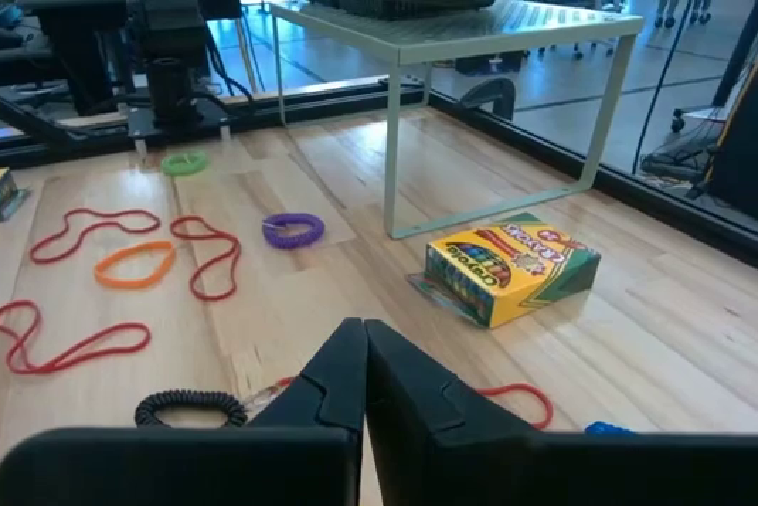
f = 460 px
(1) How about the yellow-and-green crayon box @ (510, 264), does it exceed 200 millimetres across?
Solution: no
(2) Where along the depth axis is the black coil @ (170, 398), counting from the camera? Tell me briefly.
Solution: 255 millimetres or so.
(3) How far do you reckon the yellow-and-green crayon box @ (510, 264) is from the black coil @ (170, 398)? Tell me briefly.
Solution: I get 231 millimetres.
